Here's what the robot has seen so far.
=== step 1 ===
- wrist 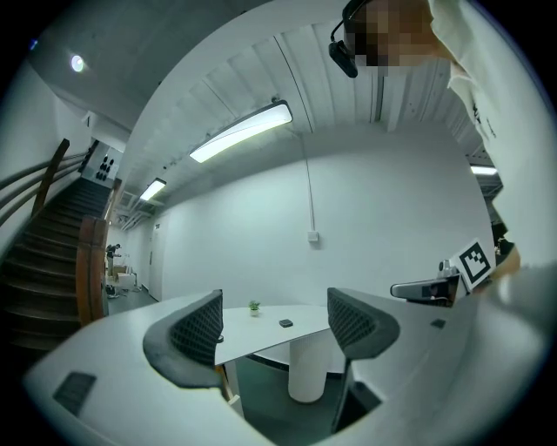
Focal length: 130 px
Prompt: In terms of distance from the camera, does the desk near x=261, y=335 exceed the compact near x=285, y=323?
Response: No

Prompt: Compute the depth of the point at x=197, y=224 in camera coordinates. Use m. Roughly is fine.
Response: Around 2.0 m

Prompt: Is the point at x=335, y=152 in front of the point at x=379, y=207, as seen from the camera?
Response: No

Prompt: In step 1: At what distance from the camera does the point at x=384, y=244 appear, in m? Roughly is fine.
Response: Around 0.9 m

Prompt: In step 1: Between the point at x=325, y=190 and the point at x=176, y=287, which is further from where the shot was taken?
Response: The point at x=176, y=287

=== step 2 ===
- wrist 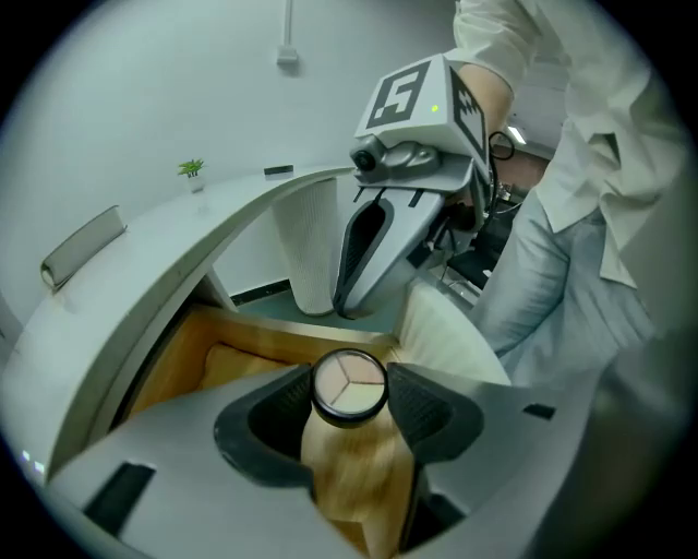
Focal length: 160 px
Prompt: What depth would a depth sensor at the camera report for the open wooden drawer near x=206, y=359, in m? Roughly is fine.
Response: Around 0.2 m

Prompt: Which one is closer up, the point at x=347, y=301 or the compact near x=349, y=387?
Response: The compact near x=349, y=387

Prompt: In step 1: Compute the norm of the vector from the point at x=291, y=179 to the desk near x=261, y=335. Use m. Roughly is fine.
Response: Around 1.4 m

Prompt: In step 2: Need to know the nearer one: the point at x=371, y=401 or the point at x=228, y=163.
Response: The point at x=371, y=401

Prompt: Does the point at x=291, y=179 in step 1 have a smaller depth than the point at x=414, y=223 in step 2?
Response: No

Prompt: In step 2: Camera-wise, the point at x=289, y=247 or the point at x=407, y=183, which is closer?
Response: The point at x=407, y=183

